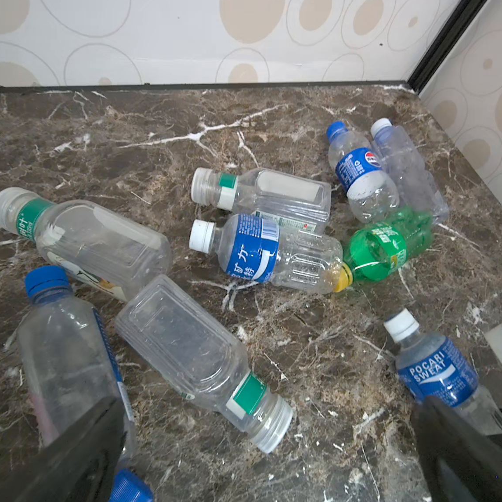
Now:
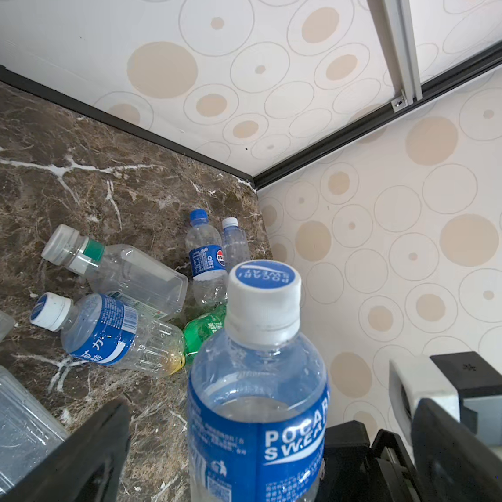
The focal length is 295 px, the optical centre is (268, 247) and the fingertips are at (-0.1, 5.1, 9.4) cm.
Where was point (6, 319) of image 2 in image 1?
[161, 238]
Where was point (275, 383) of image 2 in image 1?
out of view
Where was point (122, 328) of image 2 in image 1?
[262, 237]
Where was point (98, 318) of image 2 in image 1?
[236, 230]
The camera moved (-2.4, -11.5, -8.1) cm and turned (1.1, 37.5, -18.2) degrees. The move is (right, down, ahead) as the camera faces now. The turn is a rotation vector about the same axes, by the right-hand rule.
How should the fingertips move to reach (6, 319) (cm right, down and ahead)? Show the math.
In image 1: (161, 238)
Lens distortion: small
With the camera's turn undone = (161, 238) rotated by (-1.1, -37.5, 18.2) degrees = (-169, 136)
Disparity in y = 136 - 319 = -183 px
Pixels from centre = 136 - 247 = -111 px
Depth = (focal length × move down - pixels from centre × move ahead) / disparity = (295 × (-11.5) - (-111) × (-8.1)) / (-183) = (-3392.5 - 899.1) / (-183) = -4291.6 / (-183) = 23.5 cm
Right of the camera ≈ -21.0 cm
Down from the camera ≈ 5.3 cm
From the fingertips = (right, down, depth) - fingertips = (-21.0, 5.3, 23.5) - (-0.1, 5.1, 9.4) = (-20.9, 0.2, 14.1) cm
Between the fingers? no
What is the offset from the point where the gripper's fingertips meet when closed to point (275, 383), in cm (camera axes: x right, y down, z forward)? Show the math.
In image 1: out of view, so can't triangulate
Depth ≈ 11.4 cm
Right of the camera ≈ 0.3 cm
Down from the camera ≈ 4.9 cm
From the fingertips = (right, down, depth) - fingertips = (0.3, 4.9, 11.4) - (-0.1, 5.1, 9.4) = (0.4, -0.2, 2.0) cm
Between the fingers? no
